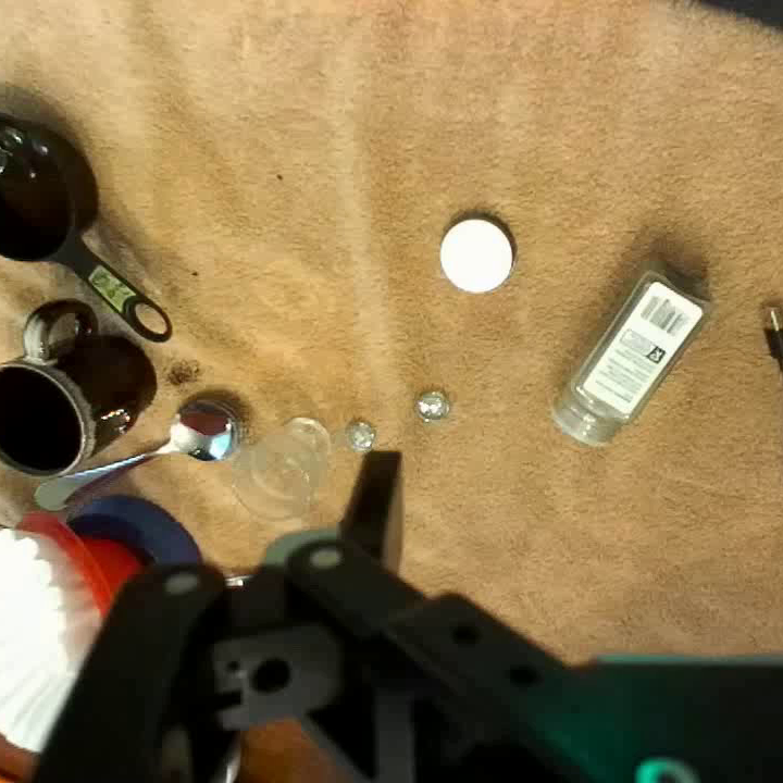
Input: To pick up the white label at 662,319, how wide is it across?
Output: 3.2 cm
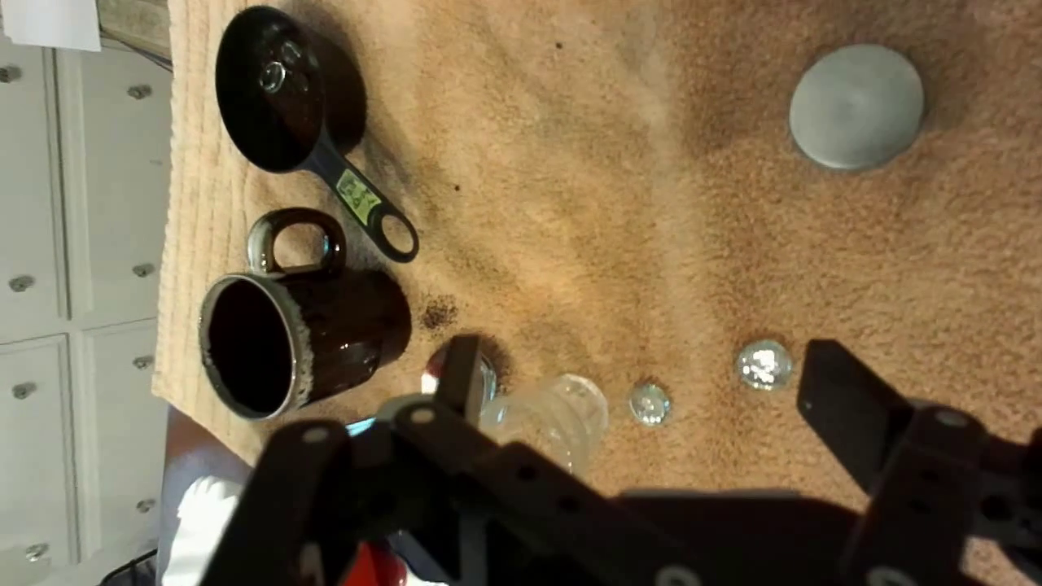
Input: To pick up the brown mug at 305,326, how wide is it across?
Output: 9.3 cm
